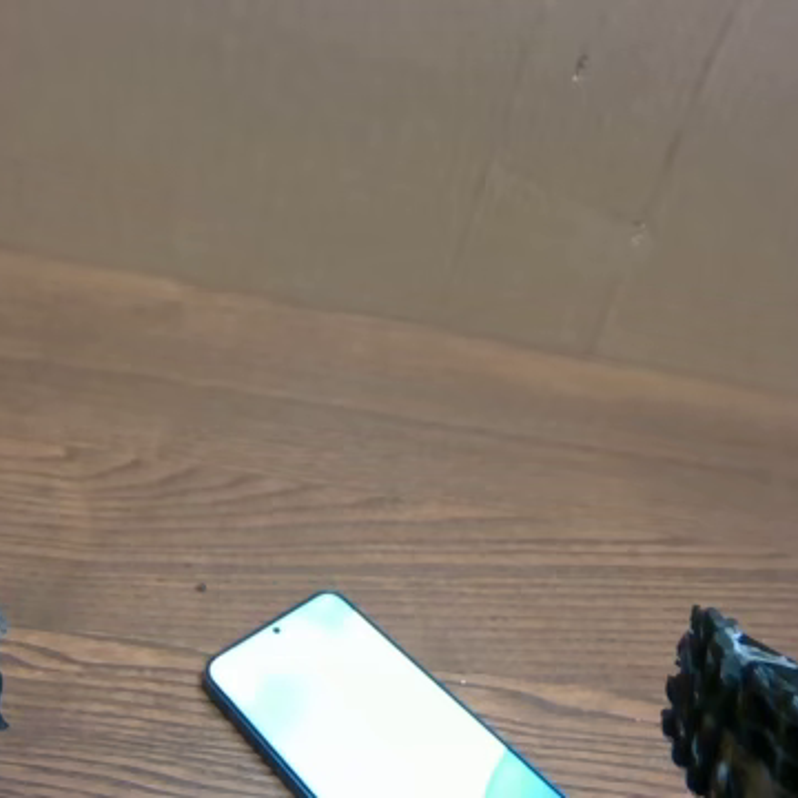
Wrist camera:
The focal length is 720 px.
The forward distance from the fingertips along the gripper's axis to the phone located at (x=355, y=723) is 120 mm.
